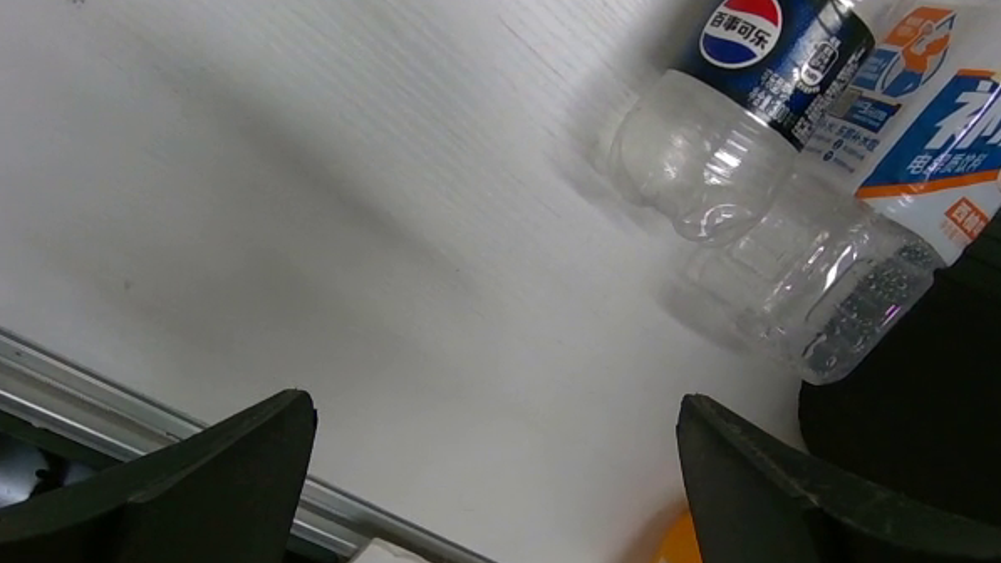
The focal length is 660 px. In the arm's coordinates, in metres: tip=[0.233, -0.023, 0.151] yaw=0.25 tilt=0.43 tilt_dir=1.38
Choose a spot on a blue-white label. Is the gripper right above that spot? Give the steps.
Blue-white label: at (780, 46)
Where the gripper would land: (438, 213)
Gap right in the image ≈ 0.107 m
Gap up in the image ≈ 0.068 m
Image right, in the arm's axes = (cos(yaw), sin(yaw)) = (cos(0.25), sin(0.25)) = (0.969, 0.247)
Image up, in the arm's axes = (-sin(yaw), cos(yaw)) = (-0.247, 0.969)
Move = gap right × image right + gap up × image up = 0.107 × (0.969, 0.247) + 0.068 × (-0.247, 0.969) = (0.087, 0.092) m
Goal = tip + move = (0.233, -0.023) + (0.087, 0.092) = (0.320, 0.069) m
Length of the move = √(0.087² + 0.092²) = 0.127 m
Lined up (within 0.02 m)? 0.127 ≥ 0.02, so no
